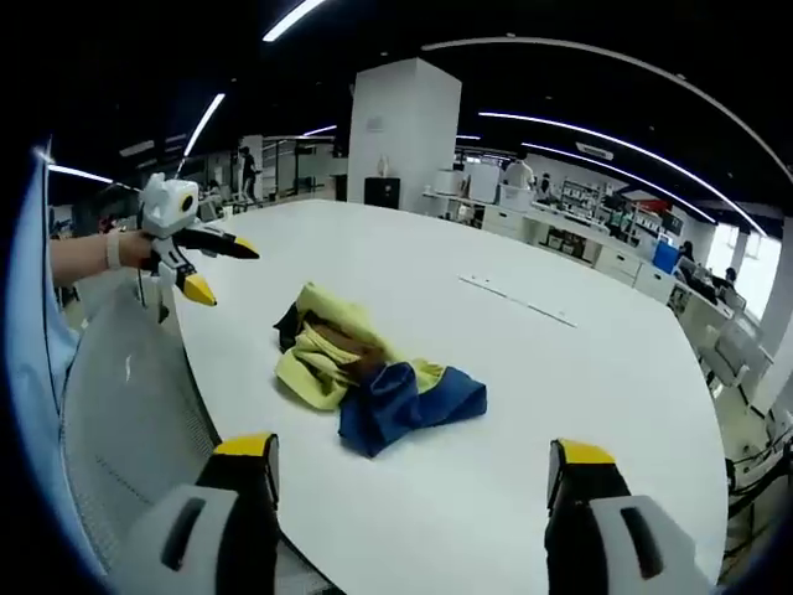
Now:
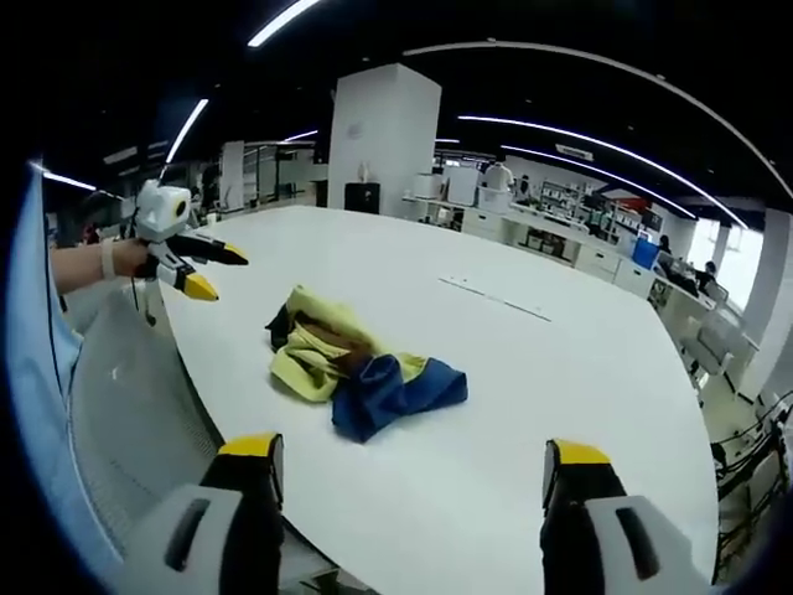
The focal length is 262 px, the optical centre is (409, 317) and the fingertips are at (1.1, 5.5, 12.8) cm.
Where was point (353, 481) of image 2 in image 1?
[358, 498]
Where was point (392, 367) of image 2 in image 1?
[406, 376]
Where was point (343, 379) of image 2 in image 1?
[353, 387]
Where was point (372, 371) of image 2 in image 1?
[384, 381]
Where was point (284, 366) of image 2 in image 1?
[290, 369]
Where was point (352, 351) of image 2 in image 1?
[363, 357]
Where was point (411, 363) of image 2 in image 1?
[428, 372]
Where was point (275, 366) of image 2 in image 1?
[281, 369]
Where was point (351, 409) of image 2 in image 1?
[359, 420]
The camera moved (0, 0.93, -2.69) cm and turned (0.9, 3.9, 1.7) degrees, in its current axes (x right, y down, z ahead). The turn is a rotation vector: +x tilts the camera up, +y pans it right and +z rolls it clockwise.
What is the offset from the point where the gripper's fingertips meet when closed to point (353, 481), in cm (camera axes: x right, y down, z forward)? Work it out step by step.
Match in image 1: (358, 498)
Lens distortion: too large to triangulate
Depth ≈ 21.1 cm
Right of the camera ≈ -5.3 cm
Down from the camera ≈ 15.7 cm
From the fingertips = (right, down, depth) - fingertips = (-5.3, 15.7, 21.1) - (1.1, 5.5, 12.8) = (-6.4, 10.2, 8.3) cm
Between the fingers? no
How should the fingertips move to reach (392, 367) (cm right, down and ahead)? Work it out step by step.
Match in image 1: (406, 376)
Lens distortion: small
With the camera's turn undone = (406, 376) rotated by (-0.9, -3.9, -1.7) degrees = (390, 381)
Shift in y = 381 - 367 = 14 px
Pixels from centre = 381 - 317 = 64 px
Depth = (focal length × move down - pixels from centre × move ahead) / shift = (262 × 0.93 - 64 × (-2.69)) / 14 = (243.66 - (-172.16)) / 14 = 415.82 / 14 = 29.7 cm
Right of the camera ≈ -2.0 cm
Down from the camera ≈ 5.8 cm
From the fingertips = (right, down, depth) - fingertips = (-2.0, 5.8, 29.7) - (1.1, 5.5, 12.8) = (-3.1, 0.3, 16.9) cm
Between the fingers? no
